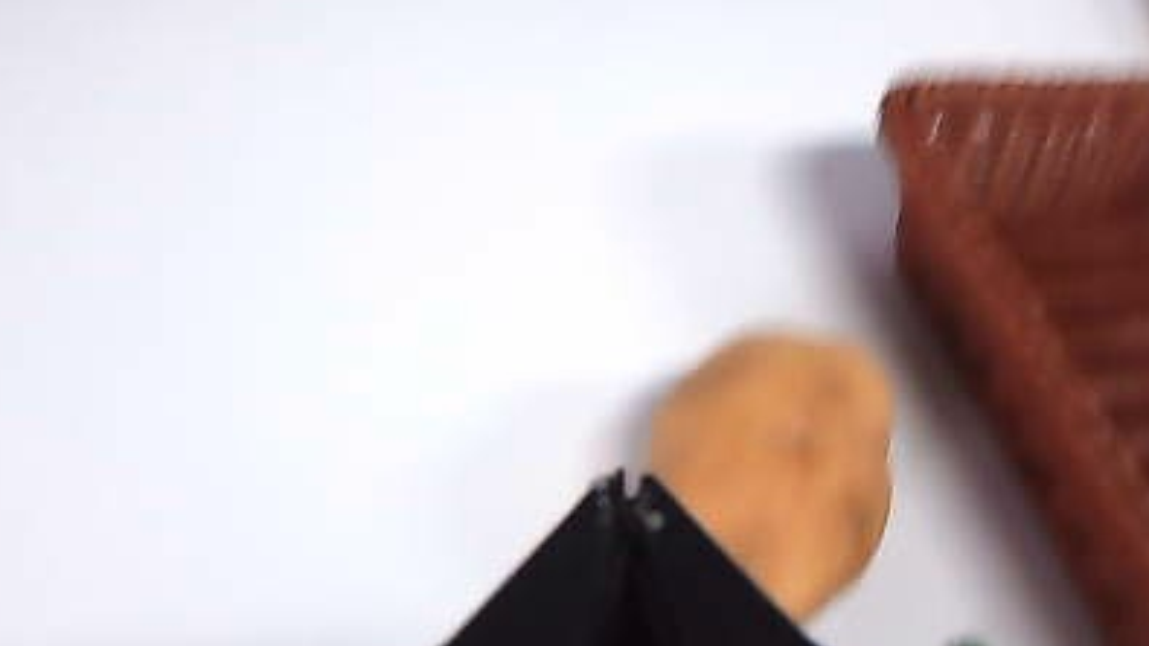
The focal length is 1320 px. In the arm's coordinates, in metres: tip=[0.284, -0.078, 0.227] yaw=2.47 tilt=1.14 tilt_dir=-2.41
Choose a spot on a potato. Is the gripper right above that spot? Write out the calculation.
Potato: at (775, 461)
Spot straight below the gripper: below the image
Gap right in the image ~ 0.090 m
Gap up in the image ~ 0.119 m
Image right, in the arm's axes = (cos(yaw), sin(yaw)) = (cos(2.47), sin(2.47)) = (-0.783, 0.622)
Image up, in the arm's axes = (-sin(yaw), cos(yaw)) = (-0.622, -0.783)
Move = gap right * image right + gap up * image up = 0.090 * (-0.783, 0.622) + 0.119 * (-0.622, -0.783) = (-0.144, -0.037) m
New position = tip + move = (0.284, -0.078) + (-0.144, -0.037) = (0.140, -0.115) m
Length of the move = sqrt((-0.144)**2 + (-0.037)**2) = 0.149 m
Lined up (within 0.02 m)? 0.149 >= 0.02, so no
